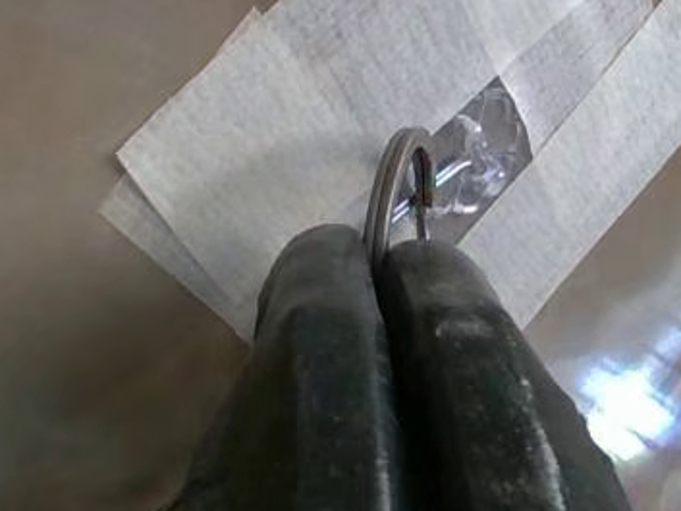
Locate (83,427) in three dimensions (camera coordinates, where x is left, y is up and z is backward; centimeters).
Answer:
(3.6, -2.4, -10.6)

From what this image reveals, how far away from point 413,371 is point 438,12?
58 mm

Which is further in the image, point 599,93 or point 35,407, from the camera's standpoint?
point 599,93

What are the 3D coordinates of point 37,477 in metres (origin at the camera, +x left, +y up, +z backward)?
(0.042, -0.031, -0.106)

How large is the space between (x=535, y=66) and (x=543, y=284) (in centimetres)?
4.5

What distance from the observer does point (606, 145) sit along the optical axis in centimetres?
14.0

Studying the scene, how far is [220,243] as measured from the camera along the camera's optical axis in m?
0.105

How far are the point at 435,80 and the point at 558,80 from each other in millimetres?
25

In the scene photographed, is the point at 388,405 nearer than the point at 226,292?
Yes

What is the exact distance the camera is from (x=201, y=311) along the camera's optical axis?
0.354 feet

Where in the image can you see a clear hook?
(475, 153)

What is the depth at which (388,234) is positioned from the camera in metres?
0.110

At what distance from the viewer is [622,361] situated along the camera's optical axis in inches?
7.15

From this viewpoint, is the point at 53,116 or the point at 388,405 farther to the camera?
the point at 53,116

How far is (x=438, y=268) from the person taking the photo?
93 mm

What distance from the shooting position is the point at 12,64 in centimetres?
8.0

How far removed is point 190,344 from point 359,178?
0.034m

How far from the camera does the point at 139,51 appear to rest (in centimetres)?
8.7
